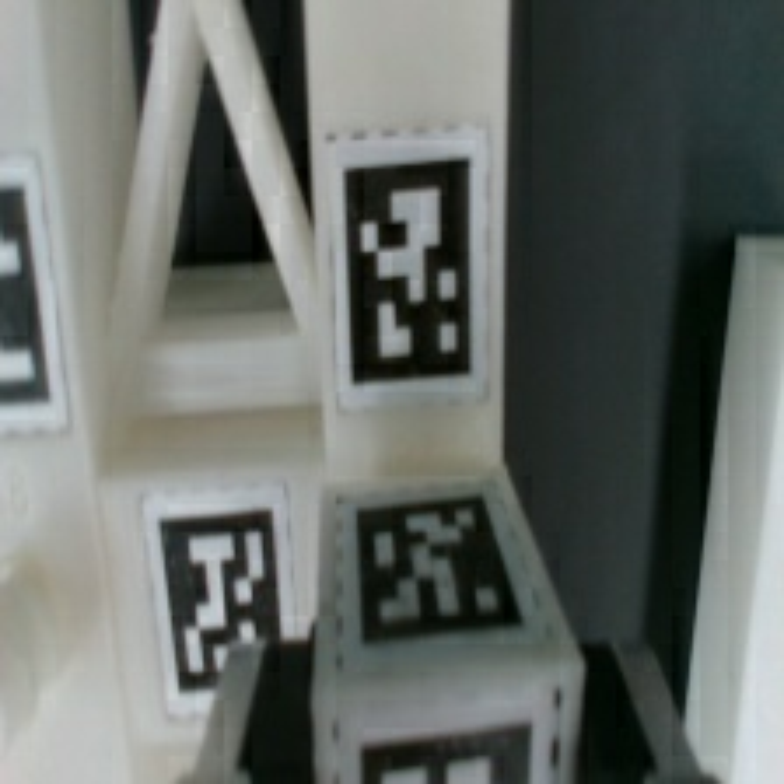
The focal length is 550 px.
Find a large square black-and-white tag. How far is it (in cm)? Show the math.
Position in the image: (222, 558)
Edges: (155, 606), (290, 591)
Span in pixels = sqrt((290 - 155)^2 + (606 - 591)^2) = 136 px
Real span ≈ 2.5 cm
Distance = focal length * real span / span in pixels = 550 * 2.5 / 136 = 10.1 cm
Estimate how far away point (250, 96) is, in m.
0.099
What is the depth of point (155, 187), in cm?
10.1
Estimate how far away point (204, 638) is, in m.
0.105
